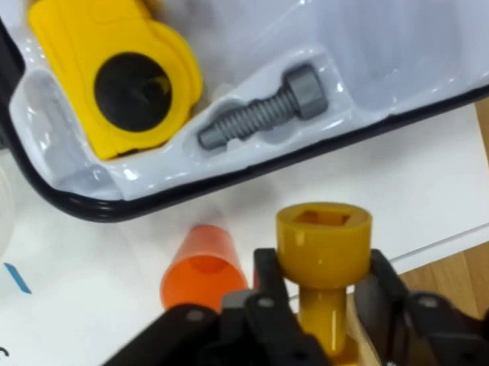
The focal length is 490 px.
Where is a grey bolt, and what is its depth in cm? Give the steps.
Pixel: (266, 109)
Opposite edges: (199, 144), (321, 83)
Span in the image = √((321 - 199)² + (144 - 83)²) = 136 px
True span ≈ 5.4 cm
Distance from the camera = focal length × true span / span in the image = 490 × 5.4 / 136 = 19.5 cm
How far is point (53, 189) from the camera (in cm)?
21.4
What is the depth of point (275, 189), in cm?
25.9
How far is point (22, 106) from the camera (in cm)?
19.5
